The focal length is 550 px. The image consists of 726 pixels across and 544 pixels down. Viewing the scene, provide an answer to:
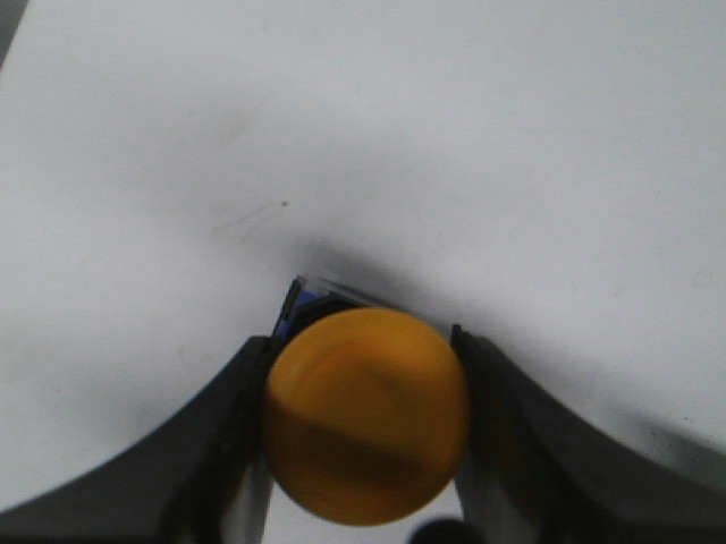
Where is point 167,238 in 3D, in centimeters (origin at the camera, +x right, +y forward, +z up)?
(-6.1, 17.3, 0.3)

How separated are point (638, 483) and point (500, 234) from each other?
0.12m

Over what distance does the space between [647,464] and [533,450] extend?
0.01m

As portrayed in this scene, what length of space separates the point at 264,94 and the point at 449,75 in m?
0.06

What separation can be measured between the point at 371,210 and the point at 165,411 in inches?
3.58

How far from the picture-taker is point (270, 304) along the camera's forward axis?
176 millimetres

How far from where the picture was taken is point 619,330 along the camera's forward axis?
0.602 feet

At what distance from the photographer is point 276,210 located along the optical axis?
0.17 m

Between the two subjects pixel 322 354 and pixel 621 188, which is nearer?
pixel 322 354

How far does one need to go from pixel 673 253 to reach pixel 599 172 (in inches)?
1.43

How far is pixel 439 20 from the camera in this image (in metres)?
0.17

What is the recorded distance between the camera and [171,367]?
175mm

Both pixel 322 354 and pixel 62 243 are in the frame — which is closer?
pixel 322 354

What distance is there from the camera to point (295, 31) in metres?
0.17

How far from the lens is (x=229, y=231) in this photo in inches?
6.87

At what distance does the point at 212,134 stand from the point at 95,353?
0.252 feet

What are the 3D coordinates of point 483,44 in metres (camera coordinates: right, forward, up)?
(0.038, 0.176, 0.064)

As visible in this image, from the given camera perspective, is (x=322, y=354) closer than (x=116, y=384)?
Yes

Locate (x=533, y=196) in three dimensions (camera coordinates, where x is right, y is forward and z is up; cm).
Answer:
(5.5, 17.9, 1.6)

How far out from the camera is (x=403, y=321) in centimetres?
10.9

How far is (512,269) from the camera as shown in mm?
180
